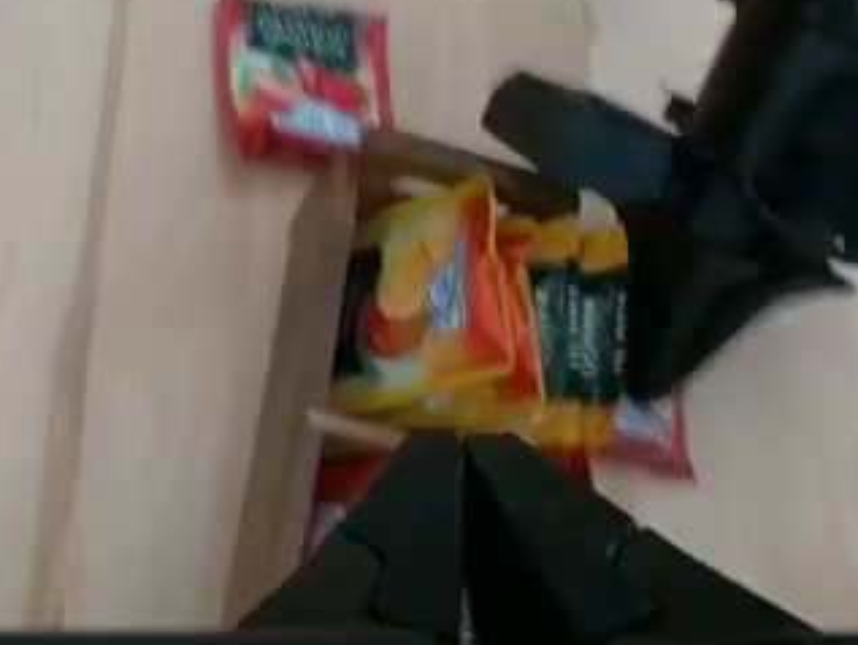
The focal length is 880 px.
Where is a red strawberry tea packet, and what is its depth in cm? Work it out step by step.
Pixel: (304, 79)
Edges: (217, 73), (388, 73)
Apparent size = 388 - 217 = 171 px
Actual size: about 6.4 cm
Distance = focal length * actual size / apparent size = 880 * 6.4 / 171 = 32.9 cm
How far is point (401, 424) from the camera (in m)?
0.244
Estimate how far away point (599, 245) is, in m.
0.258
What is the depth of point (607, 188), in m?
0.257
